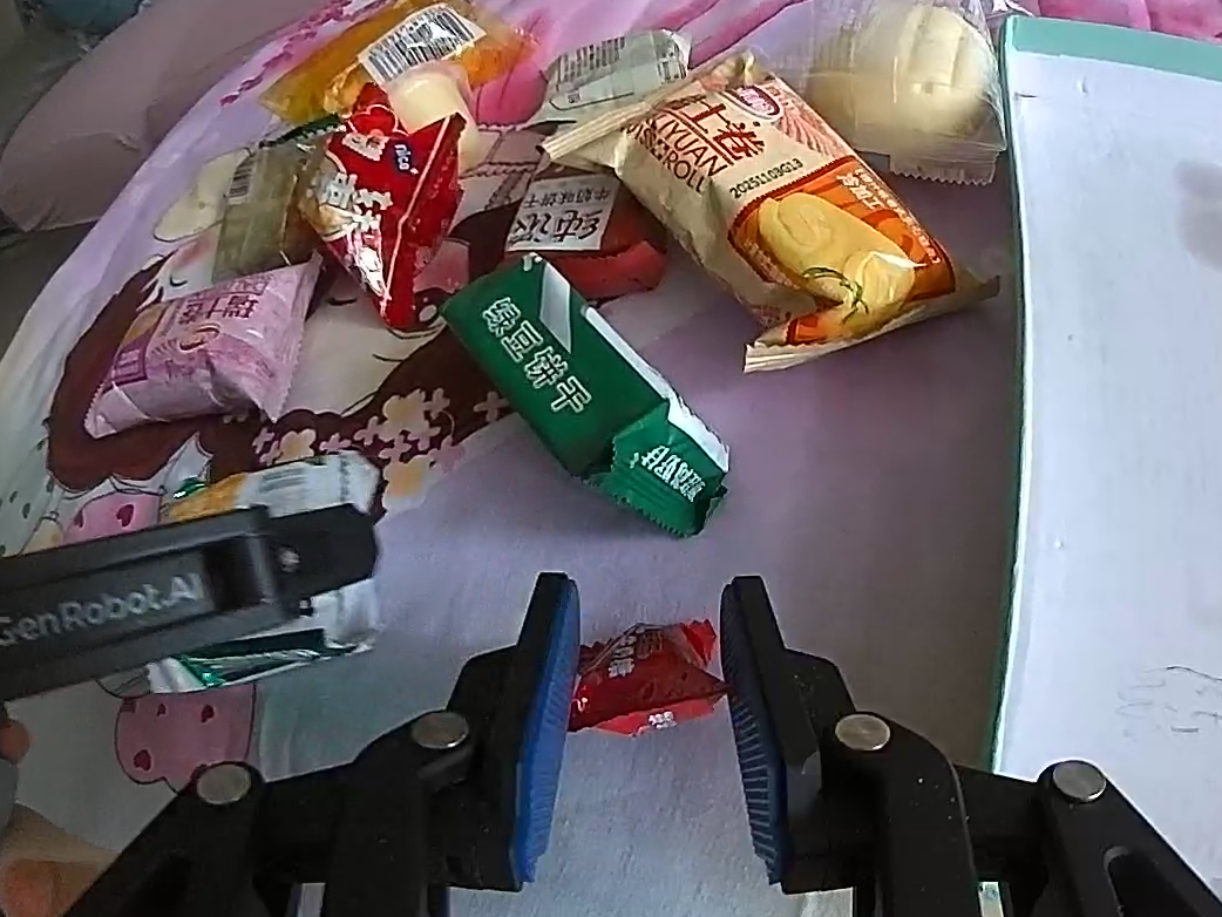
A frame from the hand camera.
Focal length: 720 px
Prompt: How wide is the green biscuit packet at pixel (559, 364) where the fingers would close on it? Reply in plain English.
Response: The breadth of the green biscuit packet at pixel (559, 364) is about 2.5 cm.

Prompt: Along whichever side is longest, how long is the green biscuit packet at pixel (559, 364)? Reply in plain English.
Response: The real-world length of the green biscuit packet at pixel (559, 364) comes to approximately 7.7 cm.

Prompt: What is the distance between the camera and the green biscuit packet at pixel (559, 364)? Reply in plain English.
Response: In this image, the depth of the green biscuit packet at pixel (559, 364) is roughly 14.8 cm.

